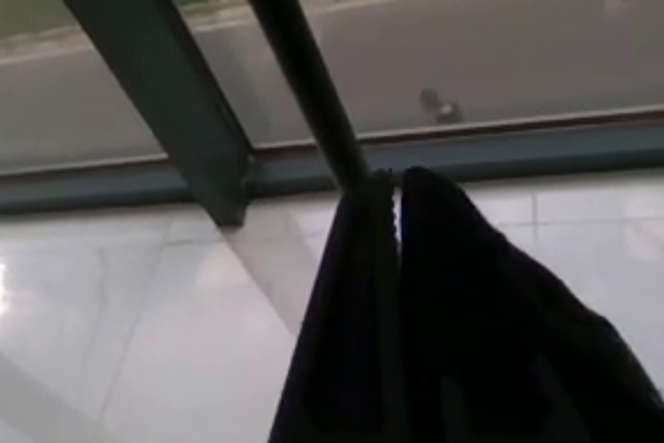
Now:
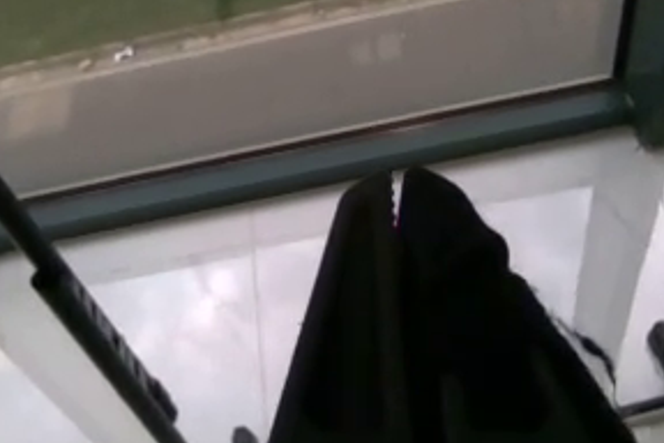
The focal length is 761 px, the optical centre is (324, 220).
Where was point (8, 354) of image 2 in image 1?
[264, 306]
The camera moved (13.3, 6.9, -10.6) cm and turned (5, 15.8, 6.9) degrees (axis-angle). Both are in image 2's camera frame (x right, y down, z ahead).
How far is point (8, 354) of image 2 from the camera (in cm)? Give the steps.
In image 1: (264, 306)
Lens distortion: small
Without the rotation = (264, 306) rotated by (-5, -15.8, -6.9) degrees = (56, 402)
Shift in x = 56 − 8 = 48 px
Pixels from centre = 56 − 324 = -268 px
Depth = (focal length × move right − pixels from centre × move ahead) ÷ shift = (761 × 13.3 − (-268) × (-10.6)) ÷ 48 = (10121.3 − 2840.8) ÷ 48 = 7280.5 ÷ 48 = 151.7 cm
